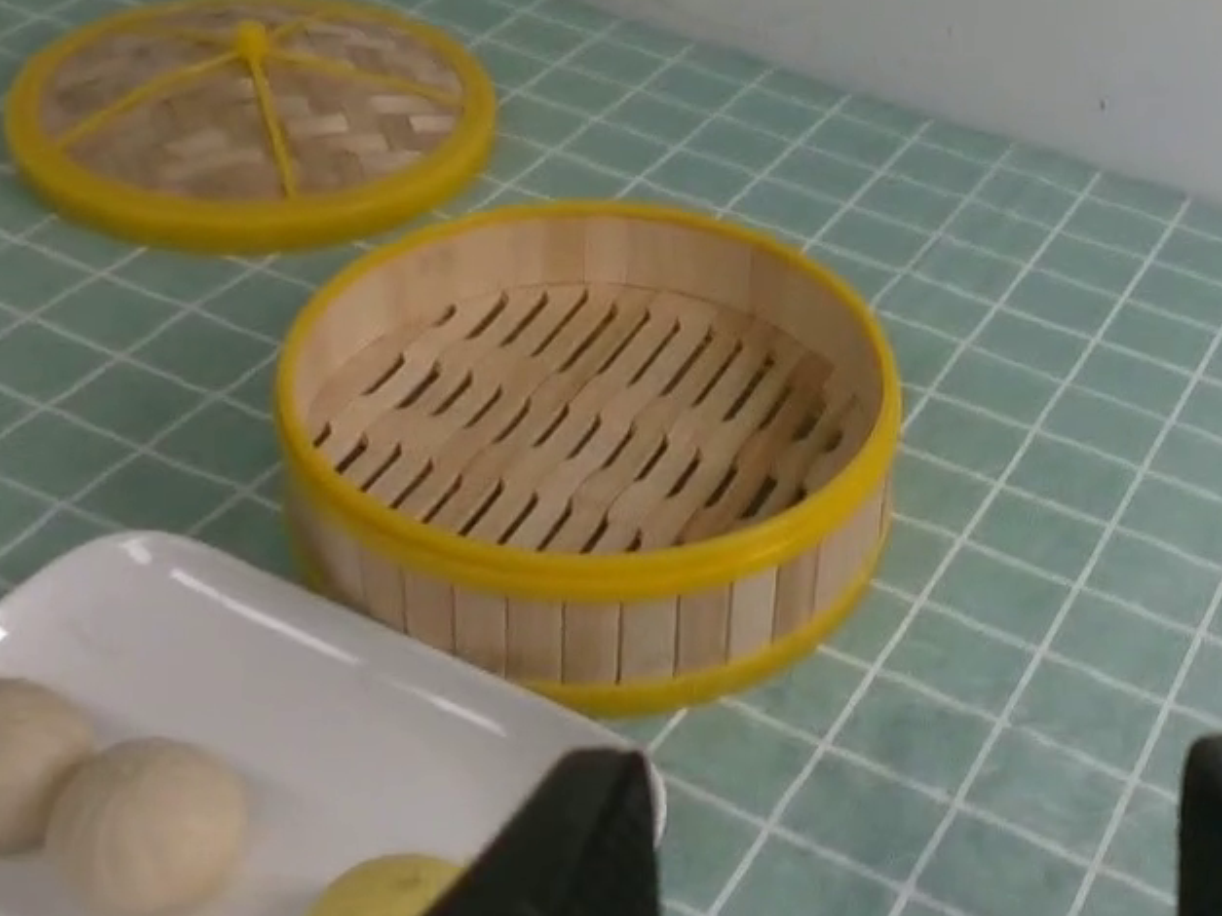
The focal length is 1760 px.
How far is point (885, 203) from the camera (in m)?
0.89
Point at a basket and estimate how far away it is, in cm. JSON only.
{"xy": [595, 386], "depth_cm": 69.9}
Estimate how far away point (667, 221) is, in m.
0.73
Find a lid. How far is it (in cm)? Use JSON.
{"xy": [230, 123], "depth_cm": 83.0}
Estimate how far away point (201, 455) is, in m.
0.69
